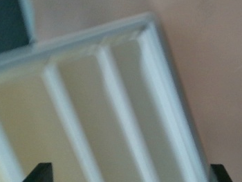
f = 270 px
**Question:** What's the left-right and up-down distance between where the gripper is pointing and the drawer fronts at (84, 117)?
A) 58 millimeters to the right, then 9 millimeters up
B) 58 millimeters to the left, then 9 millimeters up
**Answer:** B

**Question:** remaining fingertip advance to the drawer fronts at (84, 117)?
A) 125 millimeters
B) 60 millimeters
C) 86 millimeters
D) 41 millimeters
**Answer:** A

